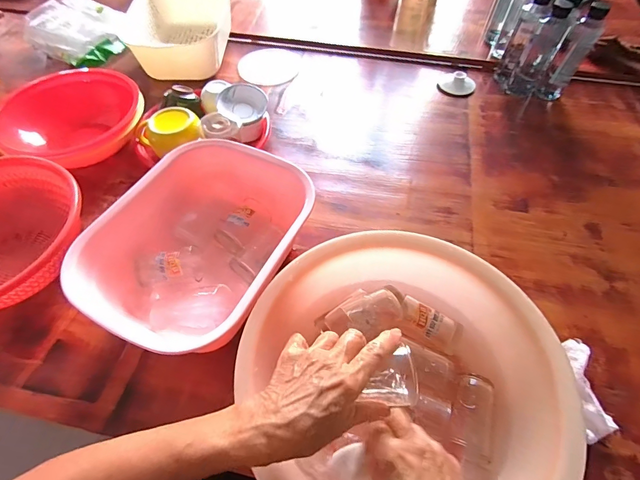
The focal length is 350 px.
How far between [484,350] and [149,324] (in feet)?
1.363

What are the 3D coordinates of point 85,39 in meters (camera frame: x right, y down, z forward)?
(-0.564, -0.482, 0.833)

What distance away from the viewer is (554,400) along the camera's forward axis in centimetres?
34.8

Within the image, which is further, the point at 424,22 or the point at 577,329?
the point at 424,22

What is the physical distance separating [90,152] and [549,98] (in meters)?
0.936

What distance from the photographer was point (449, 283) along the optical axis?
45.1 centimetres

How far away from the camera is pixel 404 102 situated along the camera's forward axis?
78.3 centimetres

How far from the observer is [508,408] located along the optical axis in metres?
0.389

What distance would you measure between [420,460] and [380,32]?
98.9 cm

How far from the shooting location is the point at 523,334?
15.36 inches

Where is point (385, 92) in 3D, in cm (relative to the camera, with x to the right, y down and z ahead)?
(14.8, -33.3, 81.0)

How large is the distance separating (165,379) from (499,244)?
20.54 inches

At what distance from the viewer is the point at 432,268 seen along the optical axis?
0.455 m

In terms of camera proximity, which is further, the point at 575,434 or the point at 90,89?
the point at 90,89

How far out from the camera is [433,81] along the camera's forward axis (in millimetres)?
819

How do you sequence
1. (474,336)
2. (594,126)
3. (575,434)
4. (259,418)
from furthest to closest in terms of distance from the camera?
(594,126), (474,336), (575,434), (259,418)

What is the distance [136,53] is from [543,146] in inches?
34.76

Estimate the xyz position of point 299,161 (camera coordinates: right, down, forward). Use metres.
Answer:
(-0.039, -0.145, 0.657)

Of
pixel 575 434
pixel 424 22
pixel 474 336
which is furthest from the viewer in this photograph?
pixel 424 22

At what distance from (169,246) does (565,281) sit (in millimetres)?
599

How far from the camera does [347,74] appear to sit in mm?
849

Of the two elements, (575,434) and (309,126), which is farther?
(309,126)

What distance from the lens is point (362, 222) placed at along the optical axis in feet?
1.960
